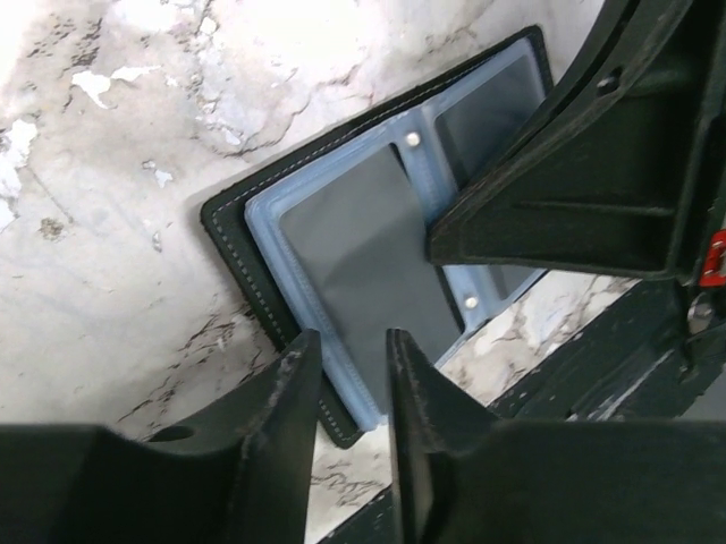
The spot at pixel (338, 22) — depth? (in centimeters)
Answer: 15.8 centimeters
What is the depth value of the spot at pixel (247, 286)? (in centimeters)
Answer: 15.2 centimeters
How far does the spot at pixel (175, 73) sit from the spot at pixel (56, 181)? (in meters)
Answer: 0.042 meters
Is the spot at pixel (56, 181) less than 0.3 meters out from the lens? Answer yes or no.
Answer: yes
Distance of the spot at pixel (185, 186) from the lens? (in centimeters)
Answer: 14.2 centimeters
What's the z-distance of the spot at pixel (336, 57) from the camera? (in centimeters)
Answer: 15.9 centimeters
